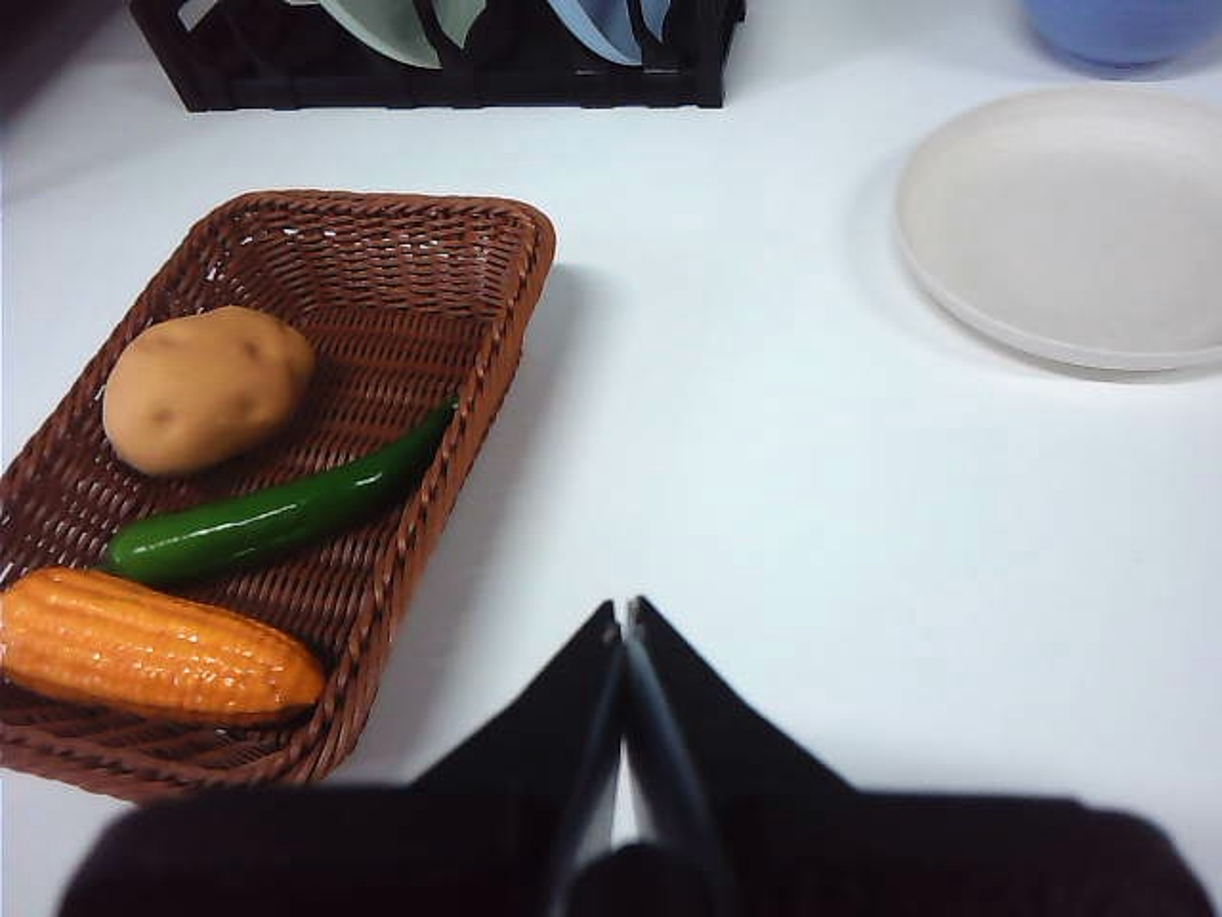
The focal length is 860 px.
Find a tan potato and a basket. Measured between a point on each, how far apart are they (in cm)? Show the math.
Tan potato: at (207, 388), depth ≈ 35.2 cm
Basket: at (487, 373), depth ≈ 34.8 cm
Gap across the image ≈ 11.4 cm
Depth gap = 35.2 − 34.8 = 0.4 cm
Distance = √(gap across the image² + depth gap²) = √(11.4² + 0.4²) = 11.4 cm
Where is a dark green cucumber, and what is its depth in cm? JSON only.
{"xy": [270, 518], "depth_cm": 34.2}
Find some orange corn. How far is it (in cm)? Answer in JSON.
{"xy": [155, 652], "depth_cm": 29.5}
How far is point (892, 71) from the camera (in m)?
0.545
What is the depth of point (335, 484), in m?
0.352
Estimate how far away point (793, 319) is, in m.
0.430
